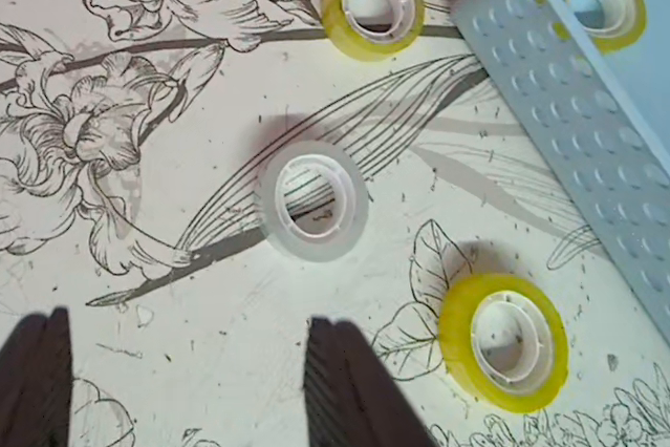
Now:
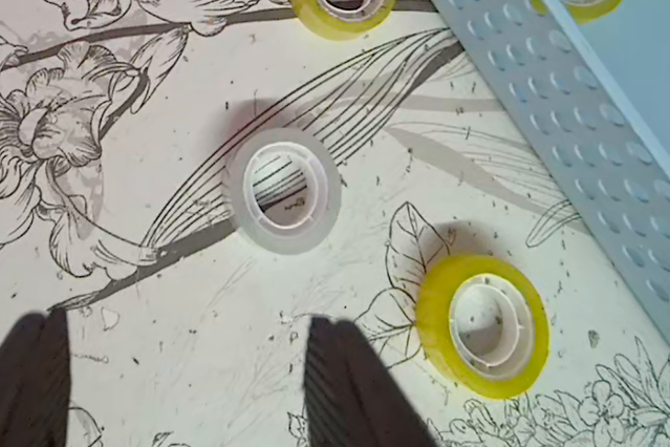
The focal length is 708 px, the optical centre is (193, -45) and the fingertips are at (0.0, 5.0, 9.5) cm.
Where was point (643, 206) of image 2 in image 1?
[661, 229]
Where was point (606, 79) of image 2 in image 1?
[627, 104]
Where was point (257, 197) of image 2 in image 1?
[288, 207]
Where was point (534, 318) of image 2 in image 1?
[554, 337]
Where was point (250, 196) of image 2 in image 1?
[280, 206]
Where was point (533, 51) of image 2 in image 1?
[555, 76]
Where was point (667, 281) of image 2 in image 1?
out of view
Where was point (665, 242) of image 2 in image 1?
out of view
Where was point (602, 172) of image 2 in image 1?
[621, 196]
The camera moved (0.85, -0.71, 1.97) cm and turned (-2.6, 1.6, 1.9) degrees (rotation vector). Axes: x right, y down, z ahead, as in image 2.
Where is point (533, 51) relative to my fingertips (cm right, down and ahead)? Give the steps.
Match in image 1: (555, 76)
Lens distortion: small, but non-square pixels can throw off triangulation
Estimated depth ≈ 27.8 cm
Right of the camera ≈ 13.4 cm
Down from the camera ≈ 3.6 cm
Offset = (right, down, depth) − fingertips = (13.4, 3.6, 27.8) − (0.0, 5.0, 9.5) = (13.4, -1.4, 18.3) cm
If I closed now, would that point be between the fingertips? no
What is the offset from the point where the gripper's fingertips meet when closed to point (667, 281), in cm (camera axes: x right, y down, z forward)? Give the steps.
Match in image 1: out of view, so can't triangulate
Estimated depth ≈ 27.5 cm
Right of the camera ≈ 18.5 cm
Down from the camera ≈ 11.9 cm
Offset = (right, down, depth) − fingertips = (18.5, 11.9, 27.5) − (0.0, 5.0, 9.5) = (18.5, 6.9, 18.0) cm
If I closed now, would that point be between the fingertips? no
